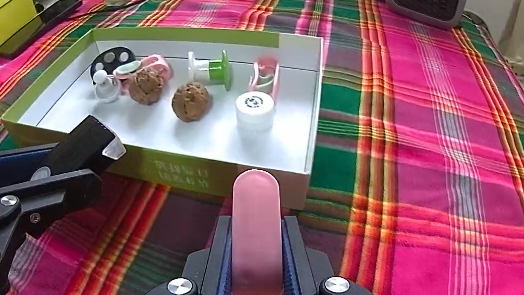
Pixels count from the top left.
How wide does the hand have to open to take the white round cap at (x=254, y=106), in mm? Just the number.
26
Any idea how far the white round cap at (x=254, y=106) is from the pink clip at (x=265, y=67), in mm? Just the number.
52
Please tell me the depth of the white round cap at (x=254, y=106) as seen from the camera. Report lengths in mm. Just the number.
212
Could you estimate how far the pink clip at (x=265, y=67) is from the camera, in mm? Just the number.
248
